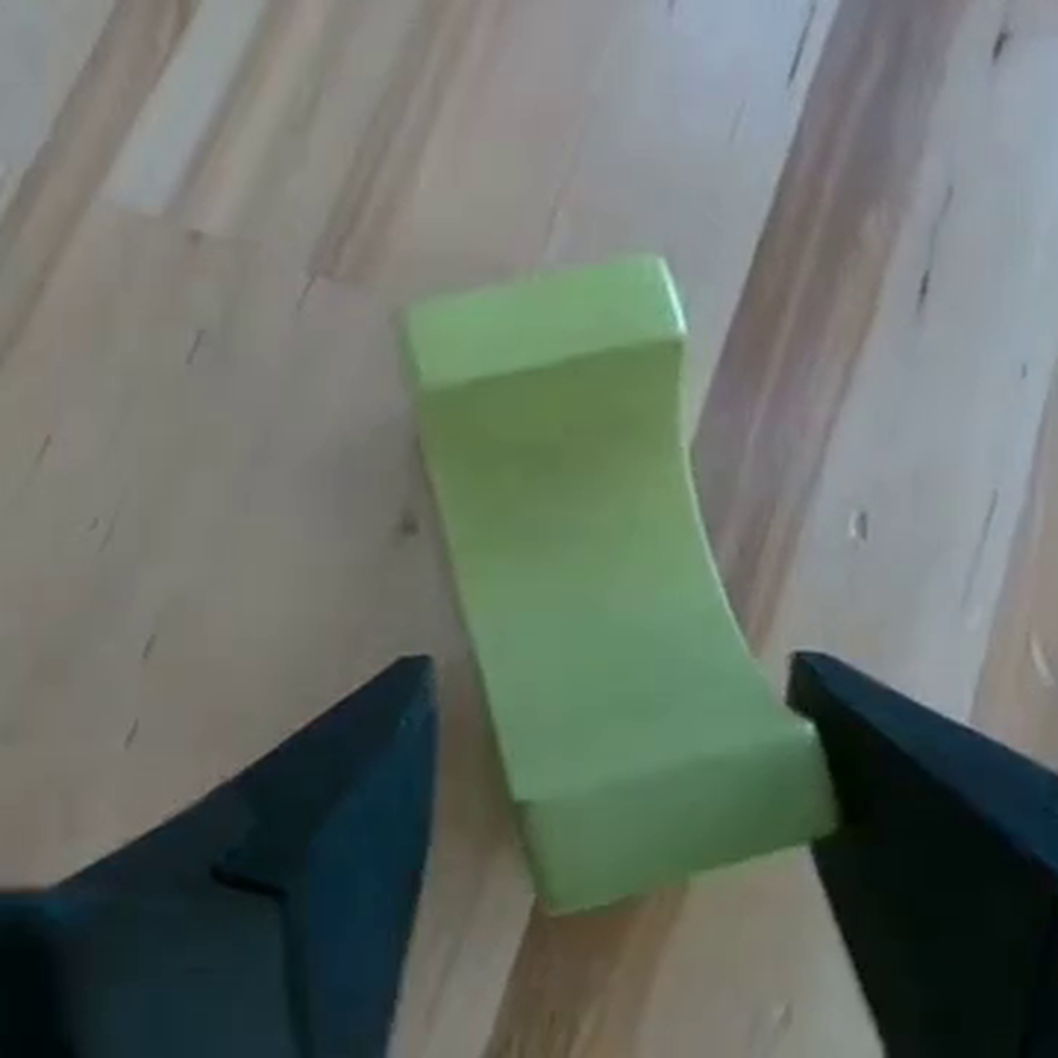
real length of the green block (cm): 6.0
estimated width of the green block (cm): 2.8
